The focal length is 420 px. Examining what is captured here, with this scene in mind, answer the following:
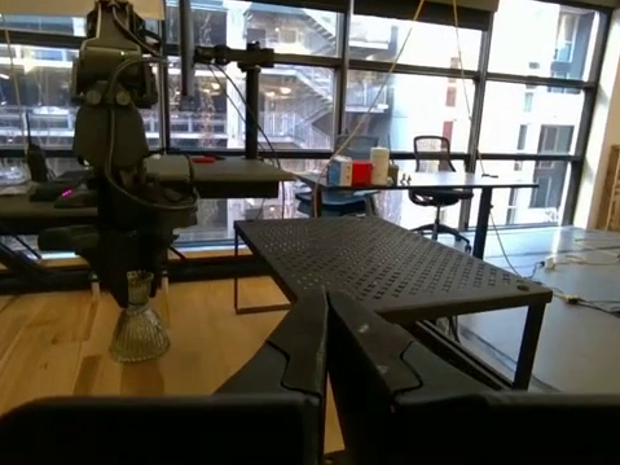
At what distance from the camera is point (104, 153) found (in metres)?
0.405

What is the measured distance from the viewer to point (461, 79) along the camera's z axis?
375.5cm

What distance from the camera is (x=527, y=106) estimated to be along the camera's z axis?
13.164 ft

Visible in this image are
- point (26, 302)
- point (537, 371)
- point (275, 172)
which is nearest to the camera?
point (26, 302)

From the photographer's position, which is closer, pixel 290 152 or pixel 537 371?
pixel 537 371

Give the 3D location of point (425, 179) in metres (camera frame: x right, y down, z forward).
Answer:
(0.776, -0.359, 2.902)

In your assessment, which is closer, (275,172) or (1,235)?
(1,235)

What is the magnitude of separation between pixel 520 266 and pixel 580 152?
1690 millimetres

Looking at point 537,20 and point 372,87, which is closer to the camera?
point 372,87

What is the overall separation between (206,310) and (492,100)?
12.997ft

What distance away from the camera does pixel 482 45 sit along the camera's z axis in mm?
3744

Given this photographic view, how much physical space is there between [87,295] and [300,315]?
65.6 centimetres

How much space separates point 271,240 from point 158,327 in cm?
18.6

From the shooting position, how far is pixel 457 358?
1.624 feet

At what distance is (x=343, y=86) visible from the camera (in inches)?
137.09

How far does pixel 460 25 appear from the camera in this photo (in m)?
3.644

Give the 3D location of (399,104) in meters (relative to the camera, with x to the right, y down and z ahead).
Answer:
(0.756, -1.091, 3.640)

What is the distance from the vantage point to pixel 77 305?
607mm

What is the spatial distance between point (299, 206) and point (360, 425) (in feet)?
9.558

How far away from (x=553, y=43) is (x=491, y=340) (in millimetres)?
3067

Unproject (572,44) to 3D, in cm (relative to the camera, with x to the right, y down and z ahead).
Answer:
(244.2, -174.9, 402.6)

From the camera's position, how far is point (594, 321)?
2.614 metres

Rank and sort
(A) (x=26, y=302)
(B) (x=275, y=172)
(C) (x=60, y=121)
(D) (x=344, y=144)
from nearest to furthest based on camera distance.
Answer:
(A) (x=26, y=302)
(B) (x=275, y=172)
(C) (x=60, y=121)
(D) (x=344, y=144)
